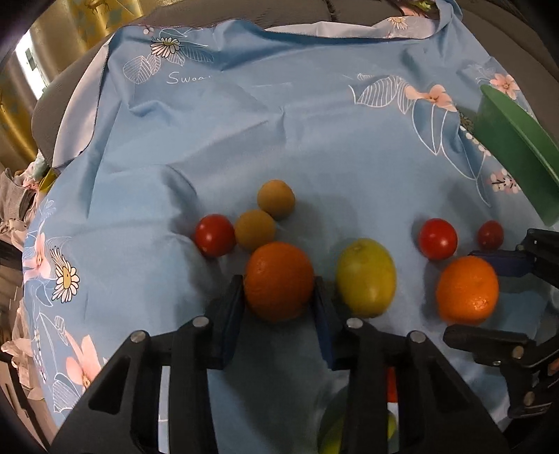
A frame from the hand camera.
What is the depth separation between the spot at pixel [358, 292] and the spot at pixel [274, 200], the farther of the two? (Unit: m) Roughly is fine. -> 0.04 m.
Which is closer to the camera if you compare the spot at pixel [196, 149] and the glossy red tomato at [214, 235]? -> The glossy red tomato at [214, 235].
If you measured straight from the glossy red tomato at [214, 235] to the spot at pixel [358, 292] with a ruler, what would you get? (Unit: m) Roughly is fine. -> 0.09 m.
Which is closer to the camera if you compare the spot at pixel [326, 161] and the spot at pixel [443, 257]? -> The spot at pixel [443, 257].
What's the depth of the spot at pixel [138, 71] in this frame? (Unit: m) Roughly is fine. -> 0.24 m.
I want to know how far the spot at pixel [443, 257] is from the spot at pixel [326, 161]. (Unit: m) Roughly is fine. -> 0.12 m.
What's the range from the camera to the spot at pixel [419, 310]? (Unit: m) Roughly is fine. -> 0.11 m.
